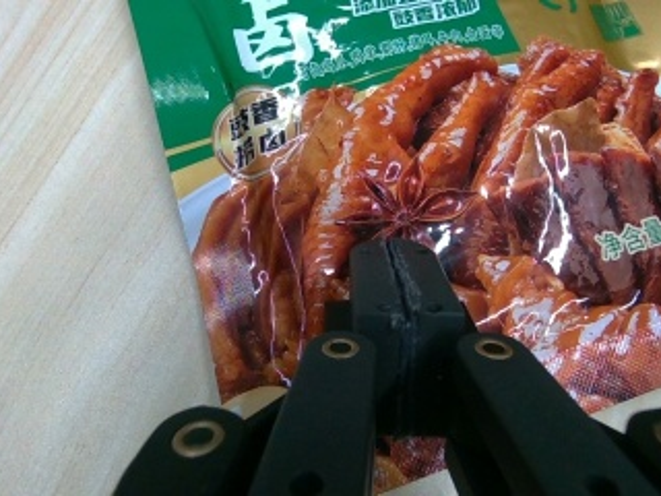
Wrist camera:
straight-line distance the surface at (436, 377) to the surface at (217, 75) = 0.096 m.
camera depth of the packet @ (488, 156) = 0.113 m.
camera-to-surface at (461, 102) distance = 0.118 m.
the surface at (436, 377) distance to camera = 0.076 m.
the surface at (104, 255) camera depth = 0.119 m.
